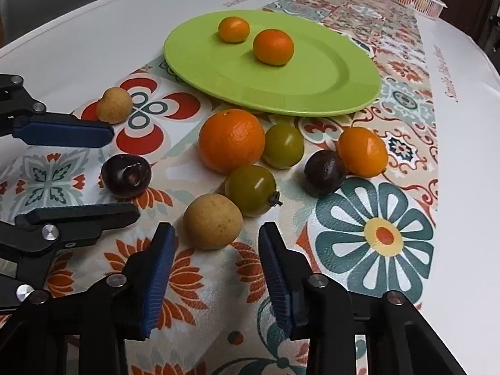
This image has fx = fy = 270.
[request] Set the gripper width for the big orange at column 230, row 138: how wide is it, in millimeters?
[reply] I'd estimate 38 millimeters.
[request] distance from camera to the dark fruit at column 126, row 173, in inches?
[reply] Around 5 inches.
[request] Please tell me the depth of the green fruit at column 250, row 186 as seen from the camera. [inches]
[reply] Roughly 5 inches from the viewpoint.
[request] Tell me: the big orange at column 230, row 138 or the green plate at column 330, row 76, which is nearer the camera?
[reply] The big orange, it seems.
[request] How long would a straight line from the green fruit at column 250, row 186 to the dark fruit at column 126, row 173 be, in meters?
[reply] Estimated: 0.07 meters.
